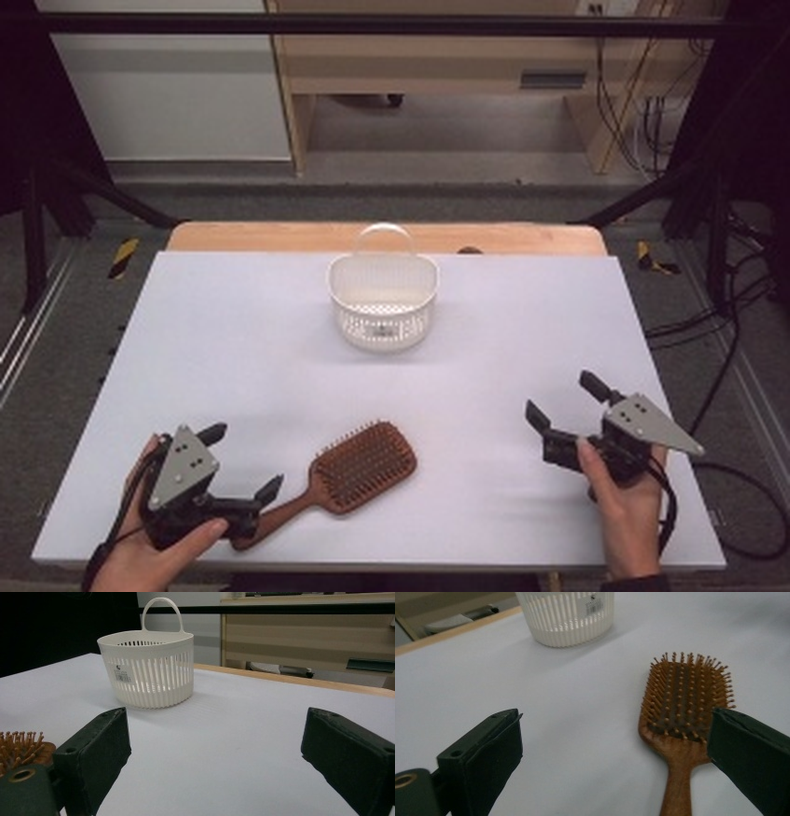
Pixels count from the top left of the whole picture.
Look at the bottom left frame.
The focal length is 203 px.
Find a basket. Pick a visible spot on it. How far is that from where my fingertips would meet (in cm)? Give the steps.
Where the fingertips would meet: pixel (213, 715), depth ≈ 11.2 cm
Basket: pixel (148, 671), depth ≈ 28.6 cm
Ahead = object depth - fingertip depth = 28.6 - 11.2 = 17.4 cm
Right of the fingertips ≈ -7.7 cm
Down from the fingertips ≈ -5.2 cm
Distance = √(ahead² + right² + down²) = √(17.4² + (-7.7)² + (-5.2)²) = 19.7 cm
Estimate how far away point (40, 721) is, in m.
0.303
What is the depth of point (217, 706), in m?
0.319
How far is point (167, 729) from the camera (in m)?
0.270
